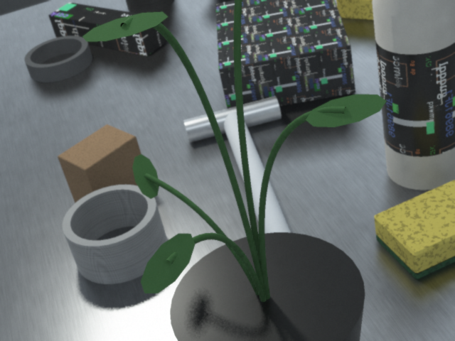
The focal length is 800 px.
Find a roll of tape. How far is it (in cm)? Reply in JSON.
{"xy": [109, 217], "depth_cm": 81.2}
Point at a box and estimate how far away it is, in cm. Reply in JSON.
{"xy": [99, 161], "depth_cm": 81.0}
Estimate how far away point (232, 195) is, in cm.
83.1
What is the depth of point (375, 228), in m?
0.725
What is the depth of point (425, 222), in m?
0.698
